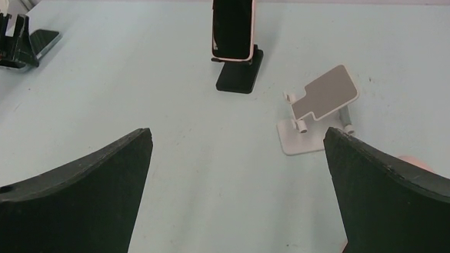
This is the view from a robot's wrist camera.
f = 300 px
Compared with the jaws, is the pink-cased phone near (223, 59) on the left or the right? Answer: left
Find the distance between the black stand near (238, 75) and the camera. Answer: 57.1 cm
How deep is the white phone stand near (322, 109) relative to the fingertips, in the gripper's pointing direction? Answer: 15.7 cm
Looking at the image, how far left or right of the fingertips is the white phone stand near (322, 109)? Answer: right by 10.9 cm
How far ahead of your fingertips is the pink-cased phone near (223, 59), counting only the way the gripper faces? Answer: 30.6 cm
